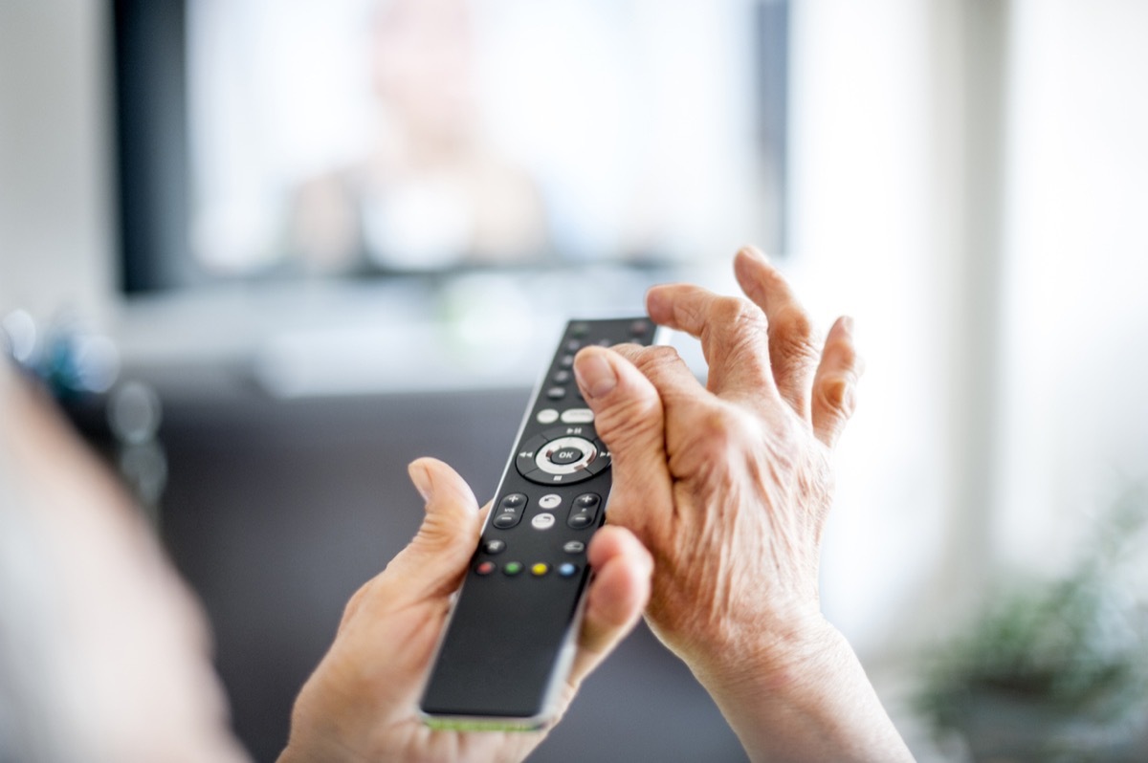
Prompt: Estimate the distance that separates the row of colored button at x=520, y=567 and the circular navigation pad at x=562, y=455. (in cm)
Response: About 6.5 centimetres

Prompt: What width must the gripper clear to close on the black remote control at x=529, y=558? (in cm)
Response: About 4.2 centimetres

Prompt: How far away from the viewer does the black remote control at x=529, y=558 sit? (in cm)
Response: About 53.2 centimetres

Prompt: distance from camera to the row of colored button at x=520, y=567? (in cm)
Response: About 52.8 centimetres

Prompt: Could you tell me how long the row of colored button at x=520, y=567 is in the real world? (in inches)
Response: About 1.5 inches

